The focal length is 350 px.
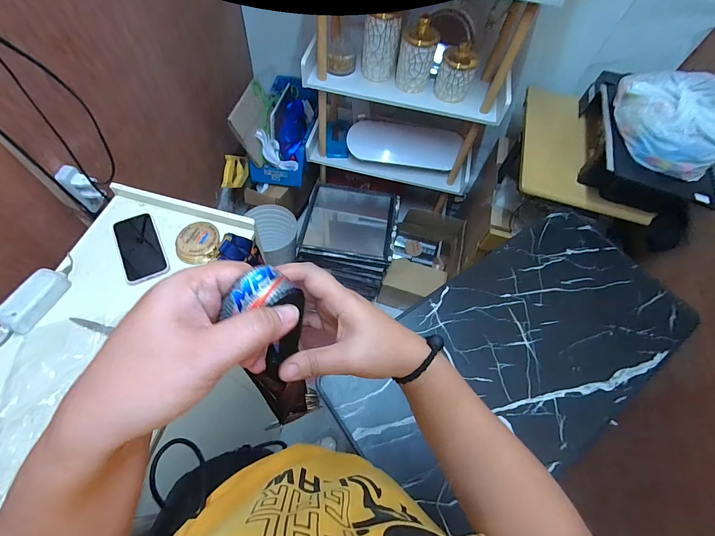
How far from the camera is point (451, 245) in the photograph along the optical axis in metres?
1.518

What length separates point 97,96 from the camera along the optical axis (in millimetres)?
774

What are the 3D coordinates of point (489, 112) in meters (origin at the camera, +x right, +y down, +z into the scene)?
(0.404, -0.477, 1.076)

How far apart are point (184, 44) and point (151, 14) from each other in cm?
17.0

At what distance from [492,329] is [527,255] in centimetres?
22.6

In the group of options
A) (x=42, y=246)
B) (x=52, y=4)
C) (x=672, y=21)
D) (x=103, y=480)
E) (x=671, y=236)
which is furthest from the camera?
(x=672, y=21)

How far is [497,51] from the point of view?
1090mm

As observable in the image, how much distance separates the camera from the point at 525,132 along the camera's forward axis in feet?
3.406

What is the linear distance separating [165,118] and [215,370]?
1099 mm

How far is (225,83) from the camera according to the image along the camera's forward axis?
4.383 feet

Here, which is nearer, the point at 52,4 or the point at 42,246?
the point at 52,4

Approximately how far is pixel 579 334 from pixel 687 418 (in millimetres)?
294

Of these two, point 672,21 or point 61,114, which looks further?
point 672,21

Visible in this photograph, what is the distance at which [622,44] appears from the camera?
115.9cm

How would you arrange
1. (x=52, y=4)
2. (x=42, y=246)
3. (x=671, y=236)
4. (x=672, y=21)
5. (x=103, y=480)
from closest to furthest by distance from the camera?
1. (x=103, y=480)
2. (x=52, y=4)
3. (x=42, y=246)
4. (x=671, y=236)
5. (x=672, y=21)

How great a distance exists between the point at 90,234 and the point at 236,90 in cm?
101.8

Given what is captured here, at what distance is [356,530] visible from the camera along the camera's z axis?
24.0 centimetres

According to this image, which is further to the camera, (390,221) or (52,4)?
(390,221)

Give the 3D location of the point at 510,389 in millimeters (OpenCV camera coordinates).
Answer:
(299, 238, 688)

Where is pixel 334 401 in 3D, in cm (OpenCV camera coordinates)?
(-4.3, 25.3, 65.5)

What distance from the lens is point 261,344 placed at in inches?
7.42

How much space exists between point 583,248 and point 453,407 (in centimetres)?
76.9

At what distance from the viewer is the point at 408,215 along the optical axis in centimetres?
151.6
